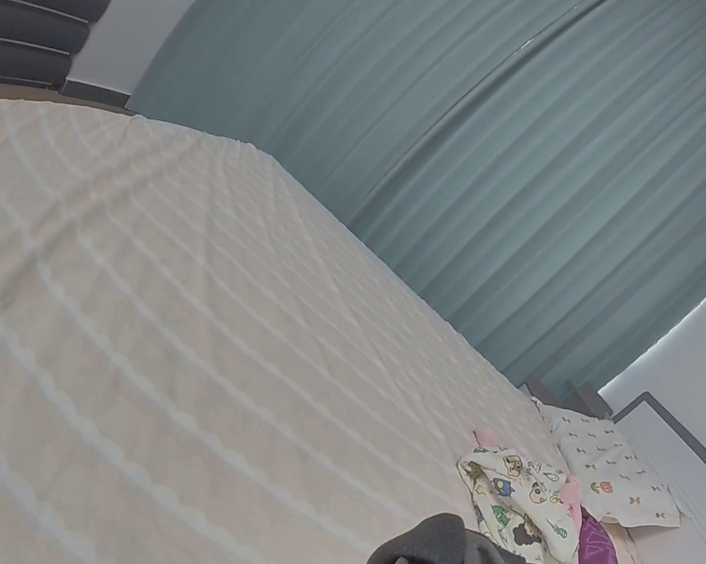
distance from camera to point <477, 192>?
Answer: approximately 5.2 feet
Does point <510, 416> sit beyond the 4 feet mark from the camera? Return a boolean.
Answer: false
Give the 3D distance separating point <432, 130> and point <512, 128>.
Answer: approximately 1.2 feet
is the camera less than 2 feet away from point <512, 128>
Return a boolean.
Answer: false
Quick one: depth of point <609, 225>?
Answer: approximately 4.7 feet
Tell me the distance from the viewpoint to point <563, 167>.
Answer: approximately 4.8 feet
